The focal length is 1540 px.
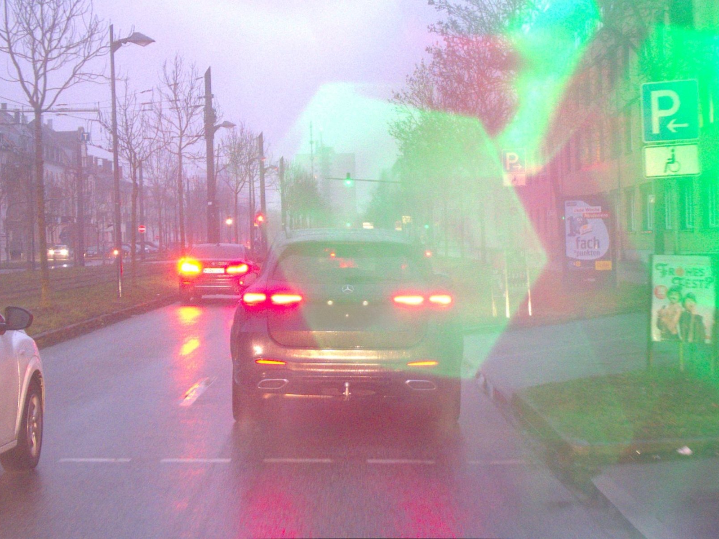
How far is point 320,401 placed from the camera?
37.8 ft

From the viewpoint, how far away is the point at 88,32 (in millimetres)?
30190

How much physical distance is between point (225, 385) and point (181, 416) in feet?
1.34

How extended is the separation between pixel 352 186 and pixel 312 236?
49cm

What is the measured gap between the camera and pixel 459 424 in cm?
1147

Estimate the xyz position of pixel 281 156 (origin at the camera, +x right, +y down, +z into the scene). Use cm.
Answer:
(-59, -84, 1153)

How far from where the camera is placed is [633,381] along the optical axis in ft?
49.5

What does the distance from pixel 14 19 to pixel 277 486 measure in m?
20.3

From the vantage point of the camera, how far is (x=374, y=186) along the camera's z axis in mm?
11554

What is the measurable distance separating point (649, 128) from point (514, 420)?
4805 mm

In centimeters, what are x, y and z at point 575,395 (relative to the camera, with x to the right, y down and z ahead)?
(190, 110, 1351)

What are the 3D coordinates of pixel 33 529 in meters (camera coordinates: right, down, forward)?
(-1.71, 1.36, 8.11)

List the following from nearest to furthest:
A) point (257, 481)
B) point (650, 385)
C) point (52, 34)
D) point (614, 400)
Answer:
point (257, 481) → point (614, 400) → point (650, 385) → point (52, 34)

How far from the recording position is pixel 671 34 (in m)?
15.1

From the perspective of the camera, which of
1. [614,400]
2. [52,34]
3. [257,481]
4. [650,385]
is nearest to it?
[257,481]

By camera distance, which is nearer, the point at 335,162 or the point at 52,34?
the point at 335,162

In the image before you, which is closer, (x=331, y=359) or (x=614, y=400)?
(x=331, y=359)

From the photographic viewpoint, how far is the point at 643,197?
1528 cm

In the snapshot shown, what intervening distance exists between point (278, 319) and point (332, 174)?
3.77ft

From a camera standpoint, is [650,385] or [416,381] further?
[650,385]

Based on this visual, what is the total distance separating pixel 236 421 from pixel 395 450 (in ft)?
3.95

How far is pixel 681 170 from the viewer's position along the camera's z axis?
15.2 metres

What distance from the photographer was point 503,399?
37.7 ft
